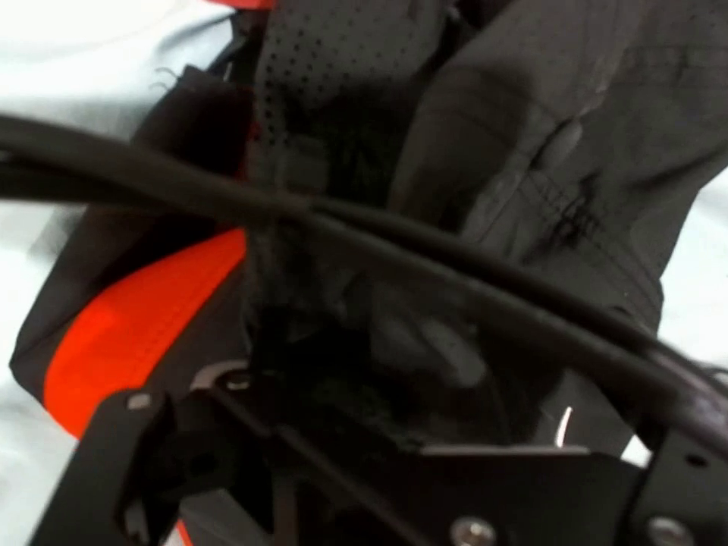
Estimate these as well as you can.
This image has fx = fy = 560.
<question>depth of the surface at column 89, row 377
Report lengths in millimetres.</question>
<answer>About 145 mm</answer>
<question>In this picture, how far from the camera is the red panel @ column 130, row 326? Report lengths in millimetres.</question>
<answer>About 147 mm</answer>
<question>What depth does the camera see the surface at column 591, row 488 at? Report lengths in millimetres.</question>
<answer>About 90 mm</answer>
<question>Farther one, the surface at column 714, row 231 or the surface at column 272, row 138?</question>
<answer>The surface at column 714, row 231</answer>
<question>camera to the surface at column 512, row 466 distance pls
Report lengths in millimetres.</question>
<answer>About 94 mm</answer>
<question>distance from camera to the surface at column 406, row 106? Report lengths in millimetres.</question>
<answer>About 166 mm</answer>
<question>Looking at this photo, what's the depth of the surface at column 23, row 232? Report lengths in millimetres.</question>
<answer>About 192 mm</answer>
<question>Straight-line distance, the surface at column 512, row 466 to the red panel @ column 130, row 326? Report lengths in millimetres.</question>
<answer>About 104 mm</answer>
